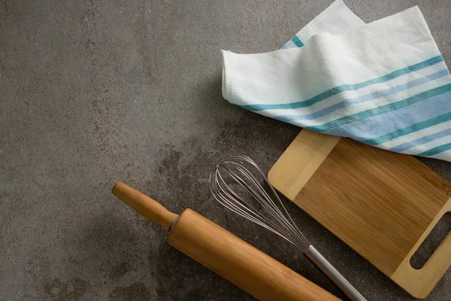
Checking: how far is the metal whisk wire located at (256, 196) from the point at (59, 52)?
About 37.0 centimetres
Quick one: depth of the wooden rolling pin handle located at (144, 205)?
About 85.3 centimetres
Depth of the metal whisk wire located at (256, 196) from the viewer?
About 93.1 centimetres
